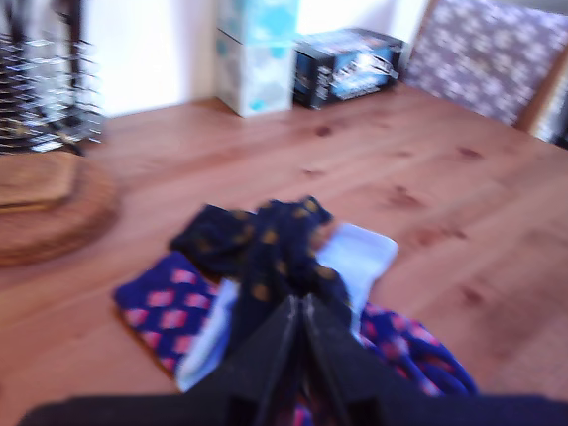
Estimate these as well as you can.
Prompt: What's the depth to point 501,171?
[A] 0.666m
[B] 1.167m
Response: A

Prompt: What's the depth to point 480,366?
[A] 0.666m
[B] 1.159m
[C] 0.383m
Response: C

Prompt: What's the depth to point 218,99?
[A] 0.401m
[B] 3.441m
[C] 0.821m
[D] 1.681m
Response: C

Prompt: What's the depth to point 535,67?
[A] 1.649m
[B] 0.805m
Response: B

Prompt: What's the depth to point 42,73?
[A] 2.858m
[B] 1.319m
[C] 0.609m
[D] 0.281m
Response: C

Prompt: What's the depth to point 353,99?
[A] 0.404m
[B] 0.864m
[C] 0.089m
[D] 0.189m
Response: B

